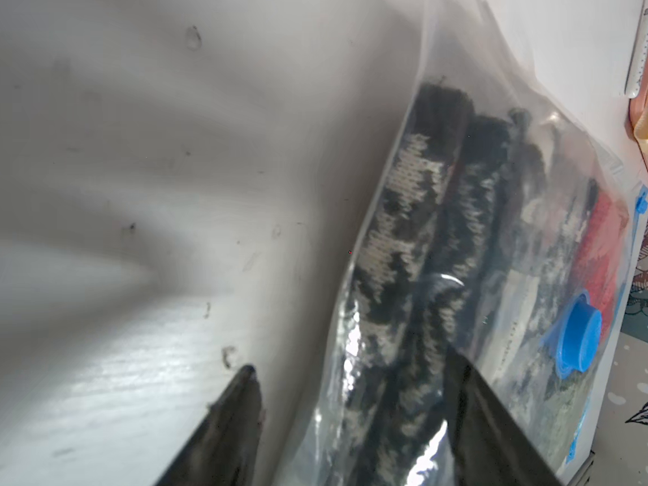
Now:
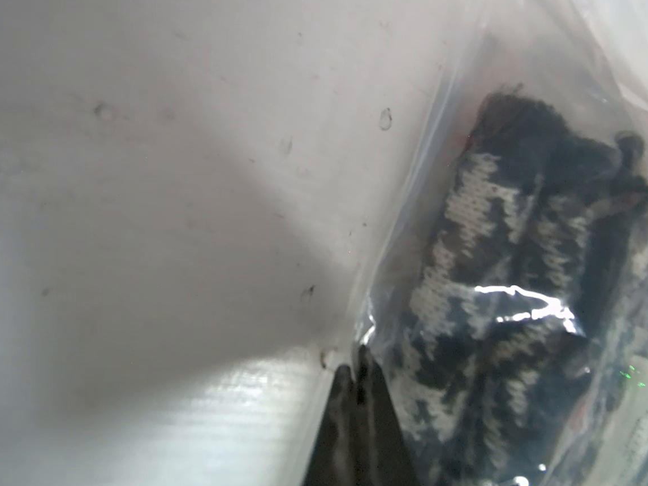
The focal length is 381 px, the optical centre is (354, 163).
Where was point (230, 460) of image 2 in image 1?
[62, 420]
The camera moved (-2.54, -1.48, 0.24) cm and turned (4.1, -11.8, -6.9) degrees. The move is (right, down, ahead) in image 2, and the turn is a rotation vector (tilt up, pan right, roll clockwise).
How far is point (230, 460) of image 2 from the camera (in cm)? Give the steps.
In image 1: (62, 420)
Lens distortion: small, but non-square pixels can throw off triangulation
Depth ≈ 9.8 cm
